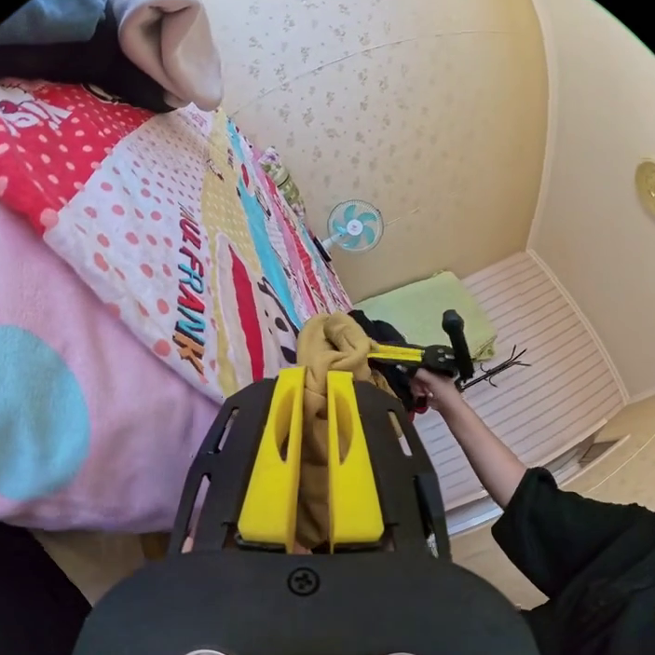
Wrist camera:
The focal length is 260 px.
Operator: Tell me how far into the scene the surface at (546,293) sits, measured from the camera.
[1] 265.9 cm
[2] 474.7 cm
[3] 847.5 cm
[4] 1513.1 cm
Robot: 1
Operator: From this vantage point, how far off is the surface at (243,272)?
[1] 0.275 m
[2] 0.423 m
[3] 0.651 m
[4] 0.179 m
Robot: 1
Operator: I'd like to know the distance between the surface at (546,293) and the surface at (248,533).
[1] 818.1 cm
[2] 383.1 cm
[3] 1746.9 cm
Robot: 2
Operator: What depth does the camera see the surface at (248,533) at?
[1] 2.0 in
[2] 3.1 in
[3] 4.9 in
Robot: 1
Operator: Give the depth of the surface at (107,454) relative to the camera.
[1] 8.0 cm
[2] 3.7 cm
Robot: 1
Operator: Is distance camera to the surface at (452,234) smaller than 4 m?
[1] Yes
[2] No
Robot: 1
